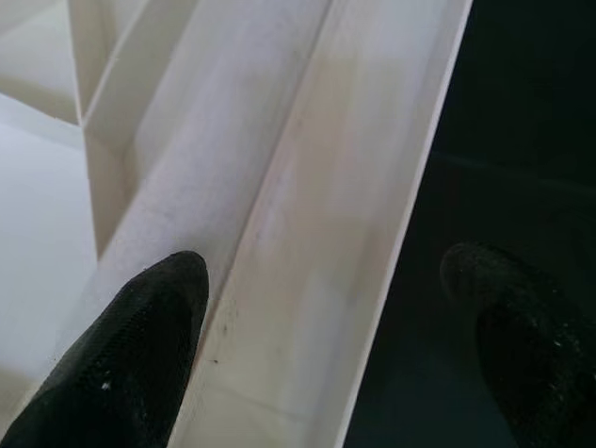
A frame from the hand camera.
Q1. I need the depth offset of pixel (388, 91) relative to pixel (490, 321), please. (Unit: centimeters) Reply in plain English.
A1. Subtracting the depth of pixel (490, 321) from that of pixel (388, 91) gives 10.2 centimetres.

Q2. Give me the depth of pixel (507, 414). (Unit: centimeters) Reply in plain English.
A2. Along the camera's viewing axis, pixel (507, 414) is 7.6 centimetres out.

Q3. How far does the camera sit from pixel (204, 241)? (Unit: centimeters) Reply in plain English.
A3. From where the picture was taken, pixel (204, 241) is about 11.9 centimetres away.

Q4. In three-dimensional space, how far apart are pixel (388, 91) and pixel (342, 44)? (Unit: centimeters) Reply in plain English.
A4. The actual distance between pixel (388, 91) and pixel (342, 44) is close to 3.1 centimetres.

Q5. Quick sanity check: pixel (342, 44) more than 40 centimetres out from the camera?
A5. no

